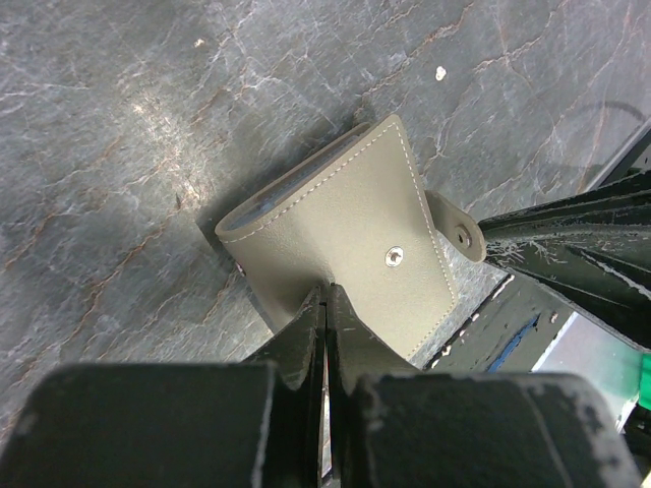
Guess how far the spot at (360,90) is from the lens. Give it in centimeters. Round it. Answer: Close to 16 centimeters.
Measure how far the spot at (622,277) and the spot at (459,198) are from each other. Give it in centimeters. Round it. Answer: approx 9 centimeters
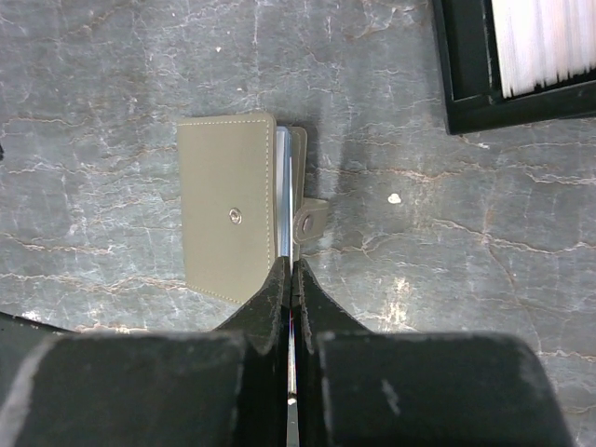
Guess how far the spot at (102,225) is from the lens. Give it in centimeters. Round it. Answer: Close to 26 centimeters.
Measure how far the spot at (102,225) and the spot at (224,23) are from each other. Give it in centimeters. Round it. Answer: approx 16 centimeters
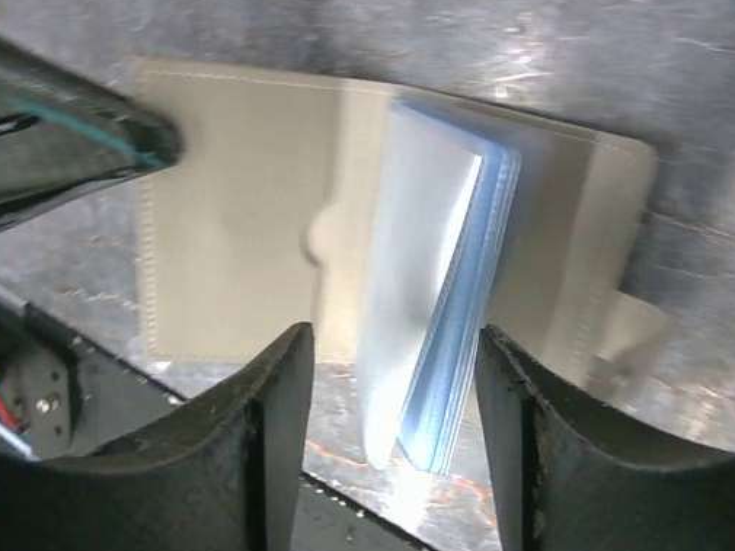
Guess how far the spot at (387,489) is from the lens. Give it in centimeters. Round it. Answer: Close to 24 centimeters.
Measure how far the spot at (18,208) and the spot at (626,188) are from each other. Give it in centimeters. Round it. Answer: approx 17 centimeters
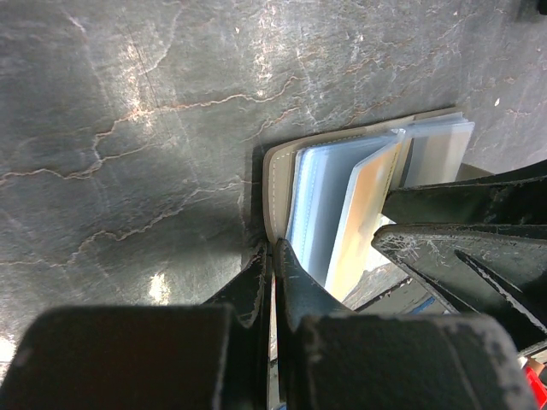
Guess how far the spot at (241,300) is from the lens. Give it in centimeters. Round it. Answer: Close to 8 centimeters.
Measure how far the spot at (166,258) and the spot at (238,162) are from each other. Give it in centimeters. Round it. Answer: approx 4 centimeters
